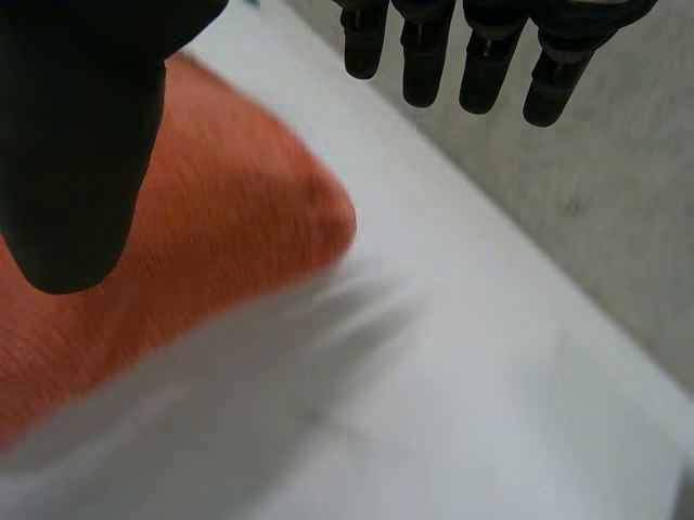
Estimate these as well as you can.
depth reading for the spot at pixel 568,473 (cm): 27.8
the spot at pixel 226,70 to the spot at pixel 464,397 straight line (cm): 36.7
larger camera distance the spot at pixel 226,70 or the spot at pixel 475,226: spot at pixel 475,226
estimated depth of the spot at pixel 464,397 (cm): 27.4
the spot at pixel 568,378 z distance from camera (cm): 37.2
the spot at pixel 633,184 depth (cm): 53.5
